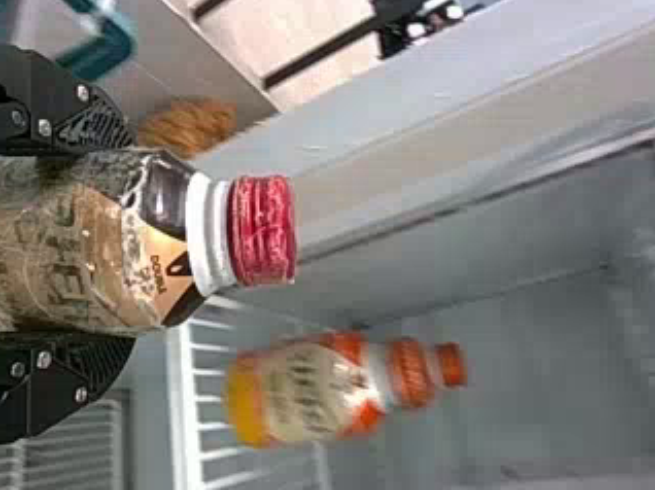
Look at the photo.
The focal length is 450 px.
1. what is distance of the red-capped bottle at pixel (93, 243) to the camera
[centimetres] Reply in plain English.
In this image, the depth of the red-capped bottle at pixel (93, 243) is roughly 12.4 cm.
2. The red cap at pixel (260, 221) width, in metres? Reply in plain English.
The breadth of the red cap at pixel (260, 221) is about 0.018 m.
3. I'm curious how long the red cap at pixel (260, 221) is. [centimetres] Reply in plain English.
The length of the red cap at pixel (260, 221) is about 3.0 cm.
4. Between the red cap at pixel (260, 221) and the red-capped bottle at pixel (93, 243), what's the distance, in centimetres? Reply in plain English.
The distance separating the red cap at pixel (260, 221) and the red-capped bottle at pixel (93, 243) is roughly 4.7 cm.
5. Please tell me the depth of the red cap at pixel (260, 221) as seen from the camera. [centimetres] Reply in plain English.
From where the picture was taken, the red cap at pixel (260, 221) is about 12.4 cm away.
